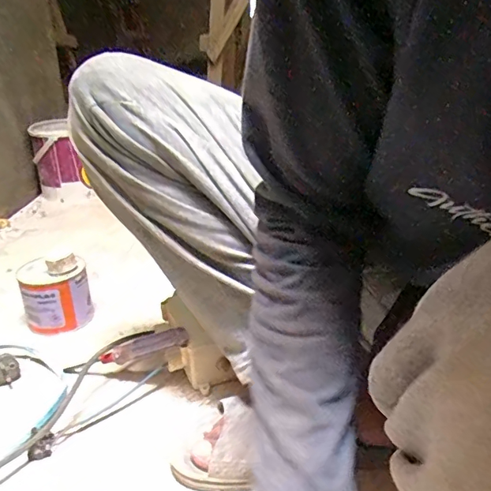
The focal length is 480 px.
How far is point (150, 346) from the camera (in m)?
0.589
